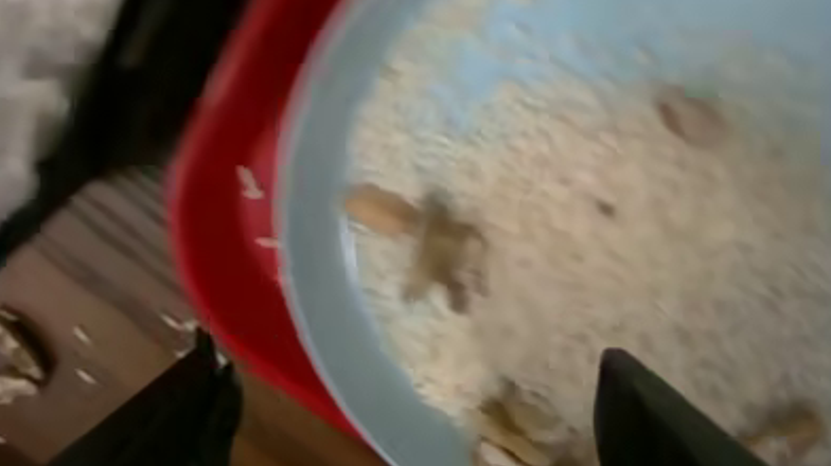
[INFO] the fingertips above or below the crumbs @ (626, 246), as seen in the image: below
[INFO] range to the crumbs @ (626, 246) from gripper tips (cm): 8.6
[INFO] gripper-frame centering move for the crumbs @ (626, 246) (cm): right 5.1, down 2.2
